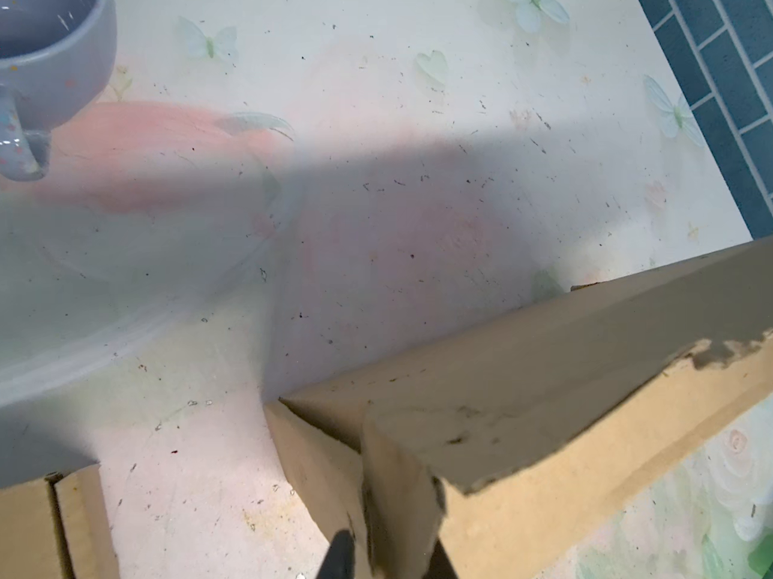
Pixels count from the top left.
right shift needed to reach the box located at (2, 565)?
No.
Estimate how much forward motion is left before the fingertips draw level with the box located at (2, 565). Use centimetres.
4.2 cm.
